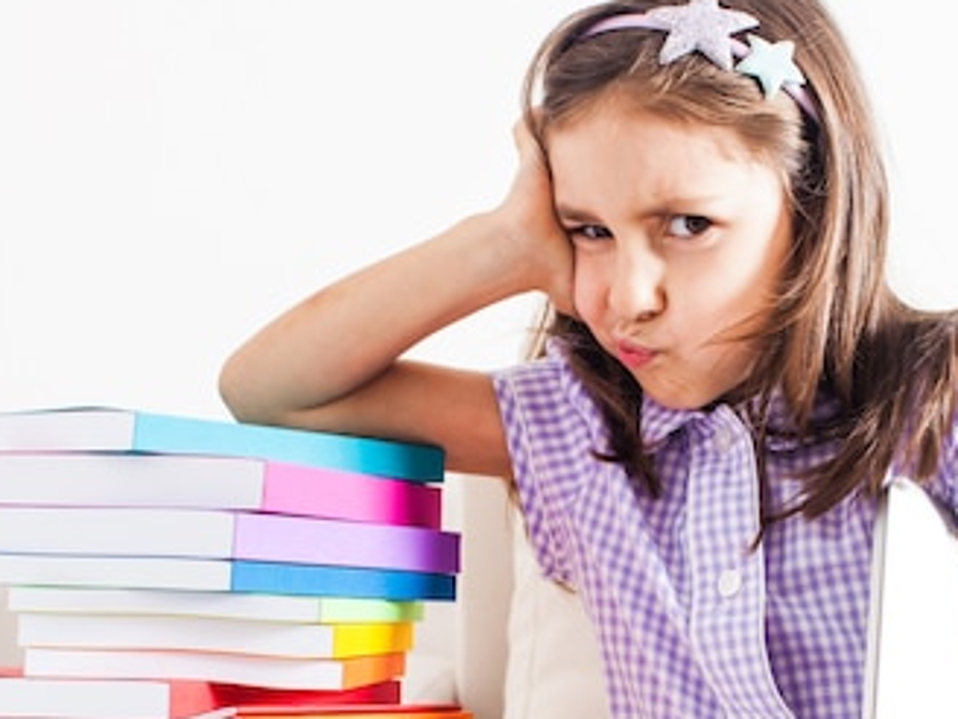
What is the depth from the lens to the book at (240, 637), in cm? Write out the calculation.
Opposite edges: (18, 629), (411, 642)
Actual size across the line of sight ≈ 22.2 cm
Size in pixels = √((411 - 18)² + (642 - 629)²) = 393 px
Focal length ≈ 2030 px
Distance = focal length × actual size / size in pixels = 2030 × 22.2 / 393 = 114.7 cm
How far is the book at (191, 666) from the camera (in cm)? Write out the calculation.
Opposite edges: (22, 669), (405, 673)
Actual size across the line of sight ≈ 21.7 cm
Size in pixels = √((405 - 22)² + (673 - 669)²) = 383 px
Distance = focal length × actual size / size in pixels = 2030 × 21.7 / 383 = 115.0 cm
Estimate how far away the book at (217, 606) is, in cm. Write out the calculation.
Opposite edges: (8, 598), (422, 613)
Actual size across the line of sight ≈ 23.2 cm
Size in pixels = √((422 - 8)² + (613 - 598)²) = 414 px
Distance = focal length × actual size / size in pixels = 2030 × 23.2 / 414 = 113.8 cm
